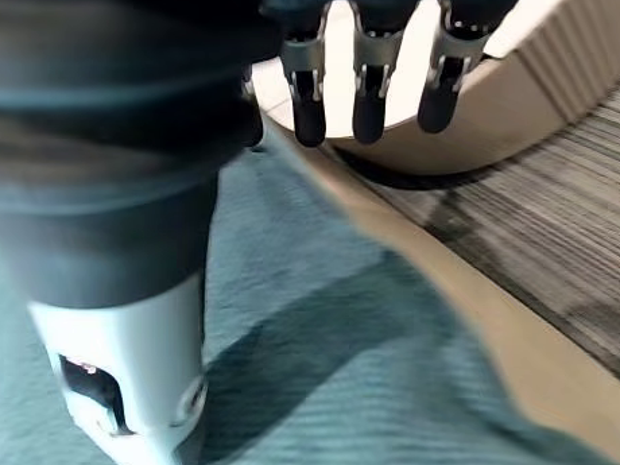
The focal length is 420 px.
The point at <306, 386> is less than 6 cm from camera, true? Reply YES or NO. NO
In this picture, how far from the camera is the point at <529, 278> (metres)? 0.61 m
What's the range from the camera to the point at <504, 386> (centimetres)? 11 cm
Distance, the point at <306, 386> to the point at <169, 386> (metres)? 0.05 m
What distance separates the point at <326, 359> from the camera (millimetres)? 109 mm
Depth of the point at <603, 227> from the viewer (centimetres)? 57 cm
